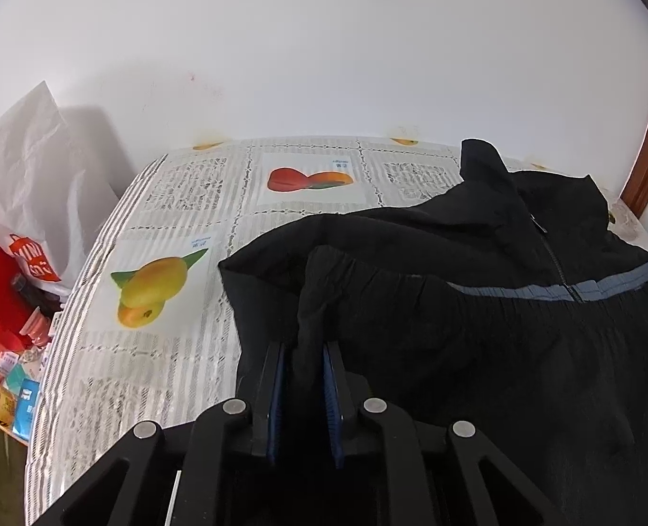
Estimate how far from the lens the spot at pixel column 385, row 44 is.
(A) 873 millimetres (B) 248 millimetres (C) 465 millimetres
B

Assess if the spot at pixel column 498, row 231 is at a larger distance from the camera than the spot at pixel column 392, row 417.
(A) No (B) Yes
B

The spot at pixel column 82, row 125 or the spot at pixel column 250, row 410: which one is farther away from the camera?
(A) the spot at pixel column 82, row 125 (B) the spot at pixel column 250, row 410
A

Distance of the spot at pixel column 354, row 244 from the lens?
(A) 165 millimetres (B) 324 millimetres (C) 1250 millimetres (D) 636 millimetres
A

What distance separates the spot at pixel column 456, row 162 from the camera?
(A) 151 millimetres (B) 72 millimetres (C) 670 millimetres (D) 318 millimetres
D

What distance separates the spot at pixel column 354, row 244 from the spot at pixel column 392, row 417?
(A) 214 millimetres (B) 109 millimetres (C) 55 millimetres
B

Please determine how far apart the spot at pixel column 498, row 231 and the spot at pixel column 250, row 410 are.
(A) 90 millimetres (B) 138 millimetres (C) 211 millimetres
C

